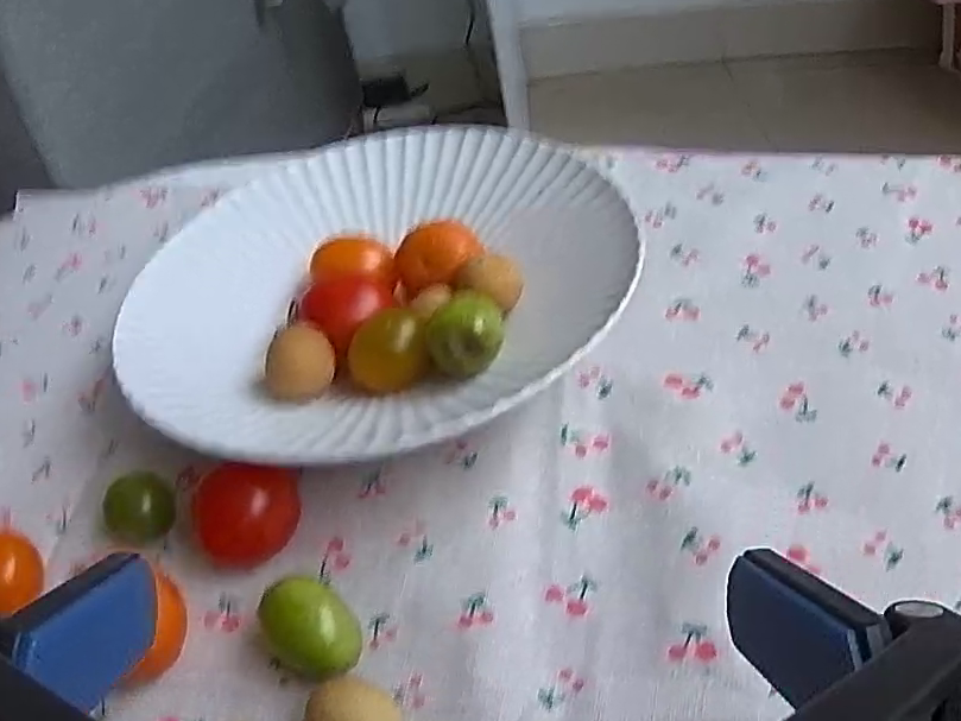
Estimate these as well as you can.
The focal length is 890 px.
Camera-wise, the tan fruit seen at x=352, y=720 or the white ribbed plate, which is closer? tan fruit
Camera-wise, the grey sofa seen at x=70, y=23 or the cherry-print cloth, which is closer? cherry-print cloth
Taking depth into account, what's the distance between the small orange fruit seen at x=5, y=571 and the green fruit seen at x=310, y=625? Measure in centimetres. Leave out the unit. 12.1
